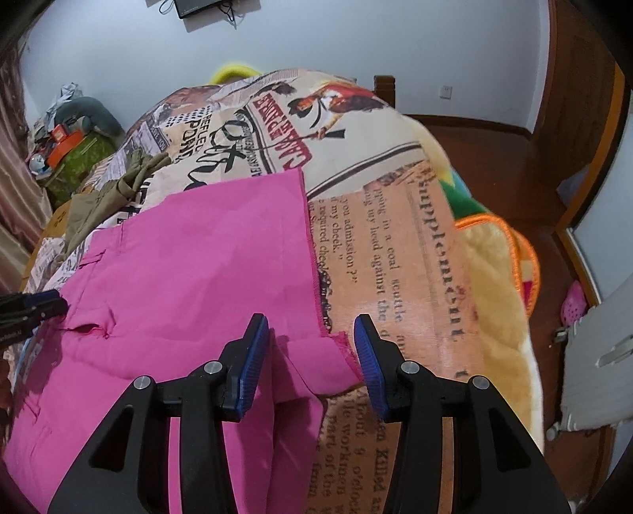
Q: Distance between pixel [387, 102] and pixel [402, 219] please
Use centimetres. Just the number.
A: 69.0
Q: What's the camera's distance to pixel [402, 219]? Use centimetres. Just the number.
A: 18.8
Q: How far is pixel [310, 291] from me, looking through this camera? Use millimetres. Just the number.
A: 169
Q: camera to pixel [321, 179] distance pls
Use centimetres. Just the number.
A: 23.7
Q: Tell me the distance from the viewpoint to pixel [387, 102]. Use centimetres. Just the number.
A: 64.3
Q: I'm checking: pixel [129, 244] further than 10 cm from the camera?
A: yes
